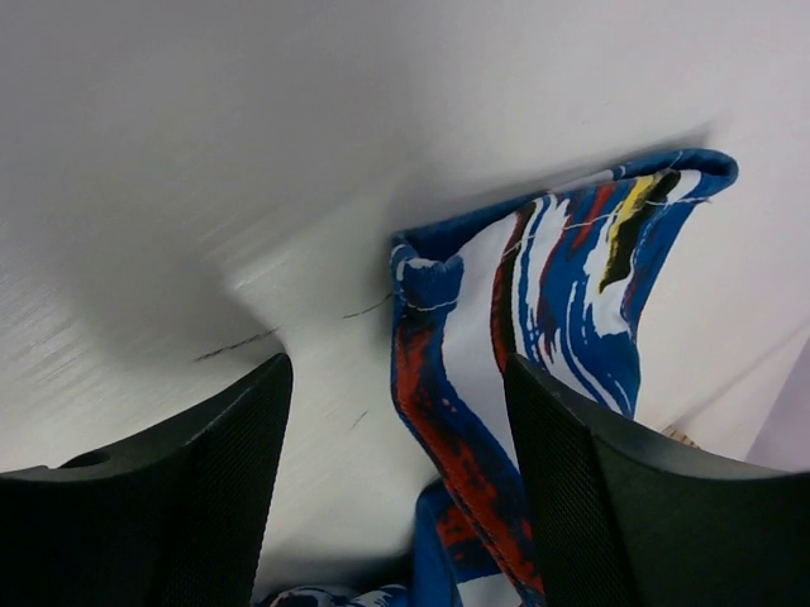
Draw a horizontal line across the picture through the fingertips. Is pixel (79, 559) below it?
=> Yes.
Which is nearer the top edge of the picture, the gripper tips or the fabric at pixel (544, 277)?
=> The fabric at pixel (544, 277) is closer to the top edge than the gripper tips.
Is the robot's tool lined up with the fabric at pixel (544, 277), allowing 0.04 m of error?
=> No
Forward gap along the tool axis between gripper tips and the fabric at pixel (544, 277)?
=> About 0.042 m along the axis.
